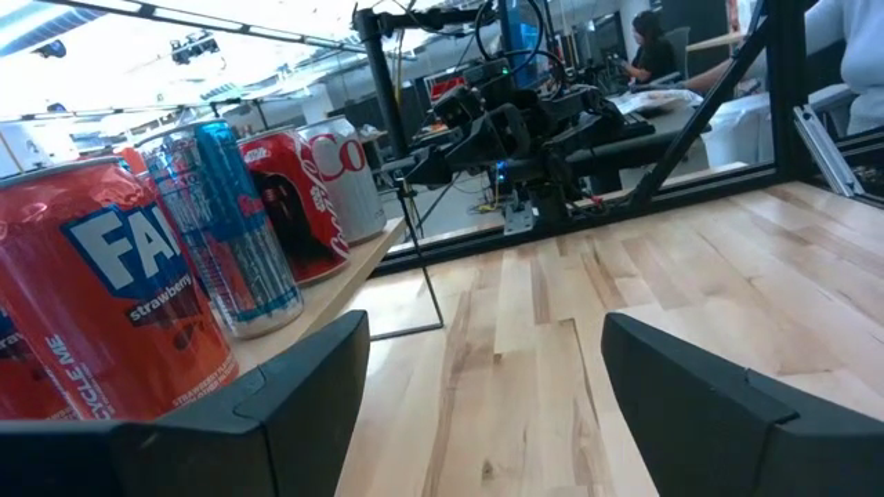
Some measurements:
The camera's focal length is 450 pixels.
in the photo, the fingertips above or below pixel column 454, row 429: above
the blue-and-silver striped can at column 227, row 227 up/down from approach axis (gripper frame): down: 0.9 inches
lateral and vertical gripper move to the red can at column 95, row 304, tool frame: left: 5.8 inches and down: 0.9 inches
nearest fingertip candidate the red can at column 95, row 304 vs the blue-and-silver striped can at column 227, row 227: the red can
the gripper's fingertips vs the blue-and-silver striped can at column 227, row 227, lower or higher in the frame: lower
